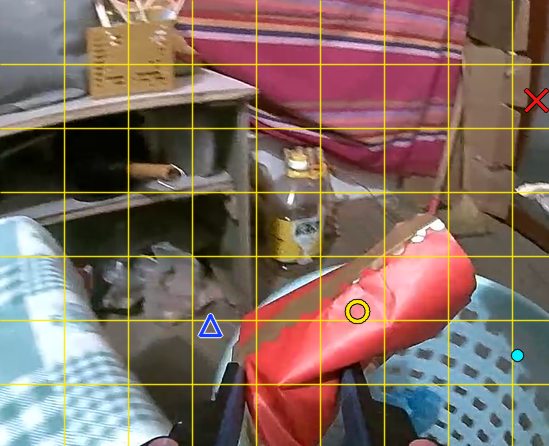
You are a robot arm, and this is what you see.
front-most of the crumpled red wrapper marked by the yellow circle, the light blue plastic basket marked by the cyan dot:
The crumpled red wrapper.
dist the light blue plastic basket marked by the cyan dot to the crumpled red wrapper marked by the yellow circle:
23.0 centimetres.
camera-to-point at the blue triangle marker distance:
94.7 centimetres.
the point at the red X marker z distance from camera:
125.3 centimetres.
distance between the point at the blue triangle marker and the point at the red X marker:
140.9 centimetres.
